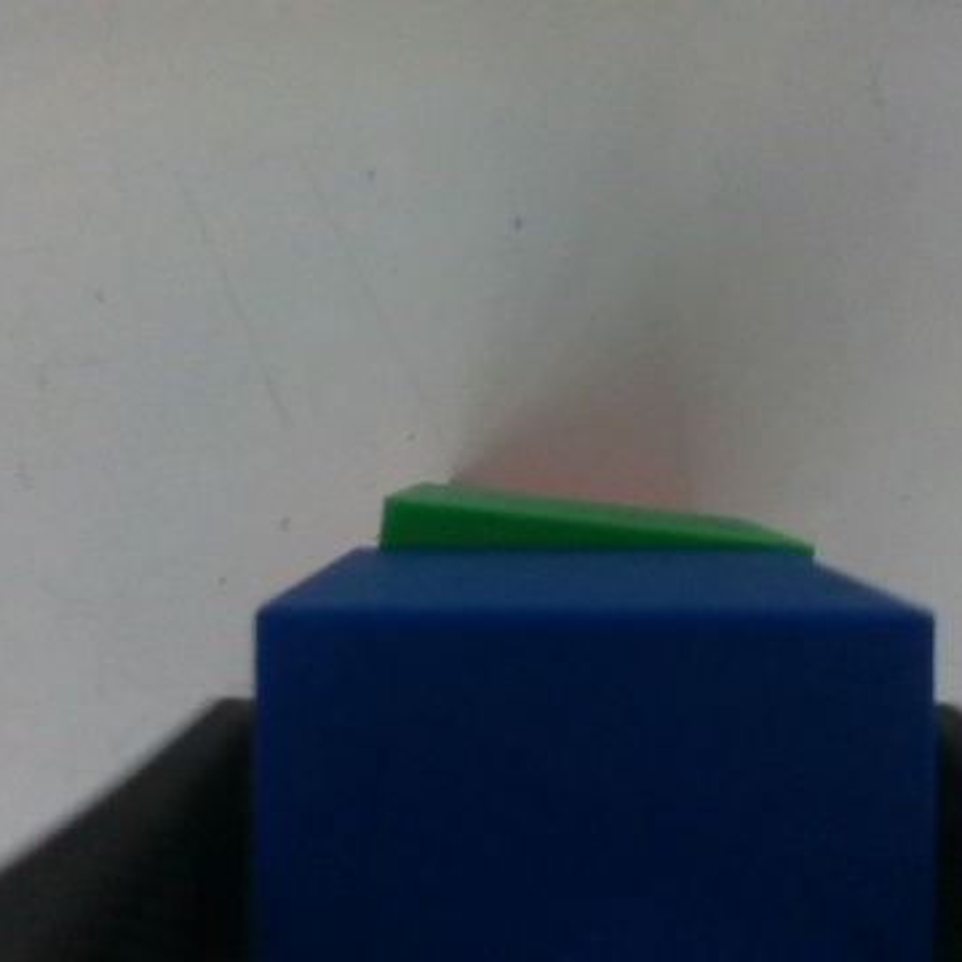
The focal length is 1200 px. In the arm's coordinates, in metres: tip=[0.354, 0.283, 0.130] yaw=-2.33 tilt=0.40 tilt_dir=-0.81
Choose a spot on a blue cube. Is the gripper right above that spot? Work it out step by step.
Blue cube: pixel (591, 778)
Where the gripper would land: (562, 813)
Offset right in the image ≈ 0.002 m
Offset up in the image ≈ 0.006 m
Image right, in the arm's axes = (cos(yaw), sin(yaw)) = (cos(-2.33), sin(-2.33)) = (-0.688, -0.725)
Image up, in the arm's axes = (-sin(yaw), cos(yaw)) = (0.725, -0.688)
Move = offset right × image right + offset up × image up = 0.002 × (-0.688, -0.725) + 0.006 × (0.725, -0.688) = (0.003, -0.006) m
Target = tip + move = (0.354, 0.283) + (0.003, -0.006) = (0.357, 0.277) m
Length of the move = √(0.003² + (-0.006)²) = 0.007 m
Lined up (within 0.02 m)? 0.007 < 0.02, so yes
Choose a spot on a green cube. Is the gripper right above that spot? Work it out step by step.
Green cube: pixel (586, 522)
Where the gripper would land: (562, 813)
Offset right in the image ≈ 0.011 m
Offset up in the image ≈ 0.031 m
Image right, in the arm's axes = (cos(yaw), sin(yaw)) = (cos(-2.33), sin(-2.33)) = (-0.688, -0.725)
Image up, in the arm's axes = (-sin(yaw), cos(yaw)) = (0.725, -0.688)
Move = offset right × image right + offset up × image up = 0.011 × (-0.688, -0.725) + 0.031 × (0.725, -0.688) = (0.015, -0.029) m
Target = tip + move = (0.354, 0.283) + (0.015, -0.029) = (0.369, 0.254) m
Length of the move = √(0.015² + (-0.029)²) = 0.033 m
Lined up (within 0.02 m)? 0.033 ≥ 0.02, so no
